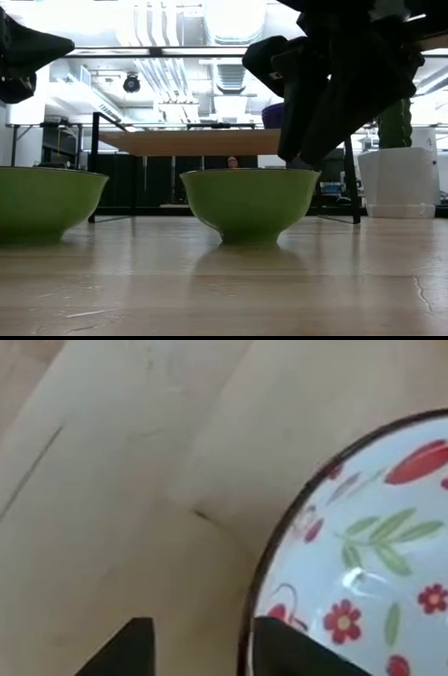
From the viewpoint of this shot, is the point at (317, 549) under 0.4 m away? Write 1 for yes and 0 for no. 1
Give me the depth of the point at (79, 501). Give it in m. 0.164 m
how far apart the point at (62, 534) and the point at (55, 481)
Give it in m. 0.015 m
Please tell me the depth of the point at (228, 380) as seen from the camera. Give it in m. 0.185 m
